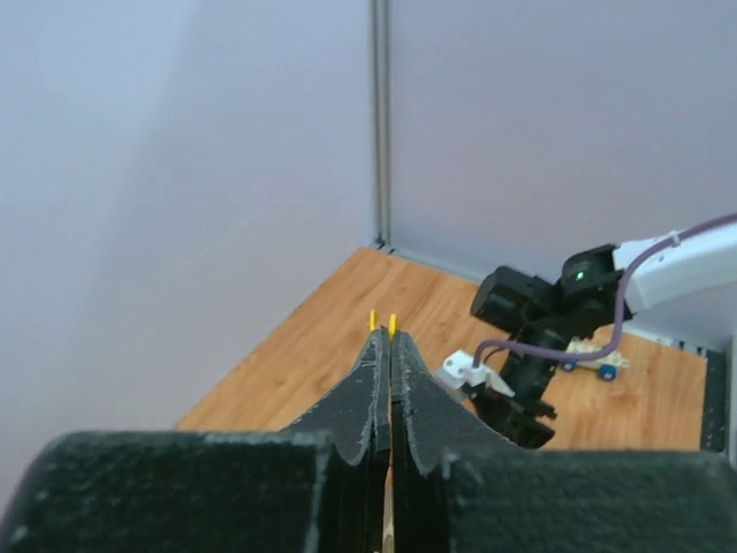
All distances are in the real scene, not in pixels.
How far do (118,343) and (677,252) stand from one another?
643 mm

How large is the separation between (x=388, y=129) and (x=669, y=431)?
2.407 feet

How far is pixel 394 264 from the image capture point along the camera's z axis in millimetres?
1070

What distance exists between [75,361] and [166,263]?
0.515 feet

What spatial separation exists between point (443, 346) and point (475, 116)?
1.381 feet

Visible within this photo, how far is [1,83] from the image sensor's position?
1.467 feet

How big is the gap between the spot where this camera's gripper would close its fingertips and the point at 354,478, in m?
0.107

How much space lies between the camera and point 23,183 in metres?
0.487

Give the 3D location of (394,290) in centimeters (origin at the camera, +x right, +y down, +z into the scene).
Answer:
(5.3, 2.9, 100.1)

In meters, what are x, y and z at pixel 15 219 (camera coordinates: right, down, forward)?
(-0.337, -0.055, 0.491)

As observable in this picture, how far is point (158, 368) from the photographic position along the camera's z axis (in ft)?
2.320

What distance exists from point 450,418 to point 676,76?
82.4 centimetres

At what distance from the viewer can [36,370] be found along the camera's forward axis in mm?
556

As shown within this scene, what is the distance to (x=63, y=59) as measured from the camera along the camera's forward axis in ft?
1.585

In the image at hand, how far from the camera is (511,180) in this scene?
0.933 m

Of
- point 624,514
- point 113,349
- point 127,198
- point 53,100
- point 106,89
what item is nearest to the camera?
point 624,514

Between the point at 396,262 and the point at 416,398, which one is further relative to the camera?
the point at 396,262

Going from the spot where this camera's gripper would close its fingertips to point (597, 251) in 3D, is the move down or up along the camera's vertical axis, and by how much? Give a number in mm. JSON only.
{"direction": "up", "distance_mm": 45}

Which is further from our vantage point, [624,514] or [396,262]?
[396,262]

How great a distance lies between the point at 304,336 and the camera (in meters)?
0.907

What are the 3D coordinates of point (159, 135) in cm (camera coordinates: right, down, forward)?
(-24.5, -16.6, 59.8)

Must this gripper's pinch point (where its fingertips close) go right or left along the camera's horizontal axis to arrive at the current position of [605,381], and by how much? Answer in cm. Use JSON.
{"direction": "right", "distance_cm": 38.5}

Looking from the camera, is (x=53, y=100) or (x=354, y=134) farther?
(x=354, y=134)

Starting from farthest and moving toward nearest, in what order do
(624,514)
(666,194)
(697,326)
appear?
(697,326)
(666,194)
(624,514)

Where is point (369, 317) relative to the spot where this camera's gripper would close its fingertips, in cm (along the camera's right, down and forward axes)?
(-0.4, 5.9, 79.3)

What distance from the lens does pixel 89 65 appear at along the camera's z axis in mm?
503

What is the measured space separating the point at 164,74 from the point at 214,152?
12.3cm
